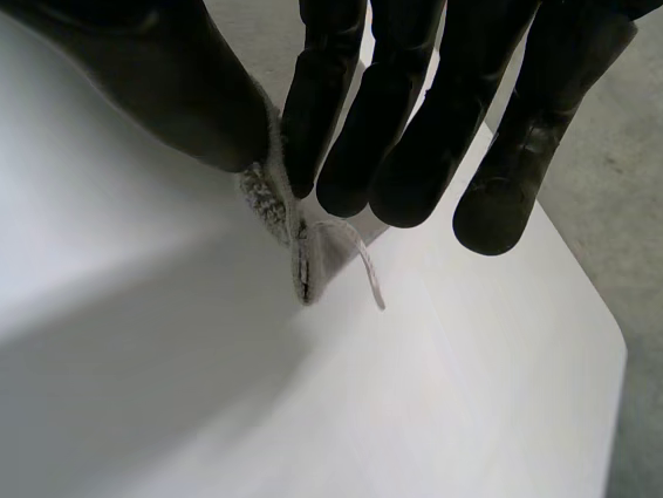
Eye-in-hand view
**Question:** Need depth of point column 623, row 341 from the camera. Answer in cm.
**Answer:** 65 centimeters

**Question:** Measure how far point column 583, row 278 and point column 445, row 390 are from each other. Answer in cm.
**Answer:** 43 centimeters

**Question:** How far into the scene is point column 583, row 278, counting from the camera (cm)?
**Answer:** 65 centimeters

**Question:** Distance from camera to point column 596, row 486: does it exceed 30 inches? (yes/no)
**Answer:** no

